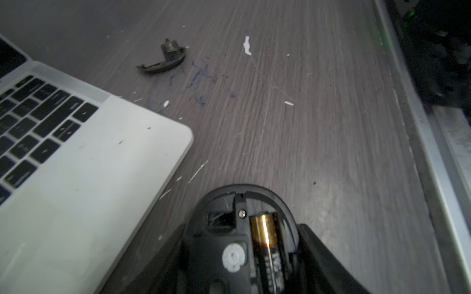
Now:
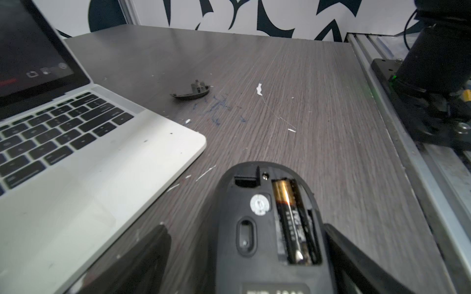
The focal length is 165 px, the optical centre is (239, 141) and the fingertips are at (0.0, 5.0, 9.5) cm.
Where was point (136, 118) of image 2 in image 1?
[102, 110]
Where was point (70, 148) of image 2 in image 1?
[31, 163]
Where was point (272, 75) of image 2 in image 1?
[261, 21]
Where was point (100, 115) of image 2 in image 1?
[56, 110]
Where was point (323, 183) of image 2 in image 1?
[325, 168]
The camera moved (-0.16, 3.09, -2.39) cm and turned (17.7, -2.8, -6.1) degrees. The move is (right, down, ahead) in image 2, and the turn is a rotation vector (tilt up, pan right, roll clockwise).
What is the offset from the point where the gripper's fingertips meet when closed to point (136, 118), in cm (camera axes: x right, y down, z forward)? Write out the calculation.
In image 1: (102, 110)
Lens distortion: small
Corrected for the turn = (102, 110) rotated by (-17.7, 2.8, 6.1) degrees = (119, 148)
Shift in y = 148 - 118 = 30 px
Pixels from centre = 148 - 141 = 7 px
Depth = (focal length * move down - pixels from centre * move ahead) / shift = (165 * 3.09 - 7 * (-2.39)) / 30 = (509.85 - (-16.73)) / 30 = 526.58 / 30 = 17.6 cm
Right of the camera ~ -11.1 cm
Down from the camera ~ -2.3 cm
From the fingertips = (right, down, depth) - fingertips = (-11.1, -2.3, 17.6) - (0.0, 5.0, 9.5) = (-11.1, -7.3, 8.1) cm
Between the fingers? no
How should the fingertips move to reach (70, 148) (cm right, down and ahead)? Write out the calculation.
In image 1: (31, 163)
Lens distortion: small
Corrected for the turn = (31, 163) rotated by (-17.7, 2.8, 6.1) degrees = (34, 193)
Shift in y = 193 - 148 = 45 px
Pixels from centre = 193 - 141 = 52 px
Depth = (focal length * move down - pixels from centre * move ahead) / shift = (165 * 3.09 - 52 * (-2.39)) / 45 = (509.85 - (-124.28)) / 45 = 634.13 / 45 = 14.1 cm
Right of the camera ~ -14.6 cm
Down from the camera ~ 0.6 cm
From the fingertips = (right, down, depth) - fingertips = (-14.6, 0.6, 14.1) - (0.0, 5.0, 9.5) = (-14.6, -4.4, 4.6) cm
Between the fingers? no
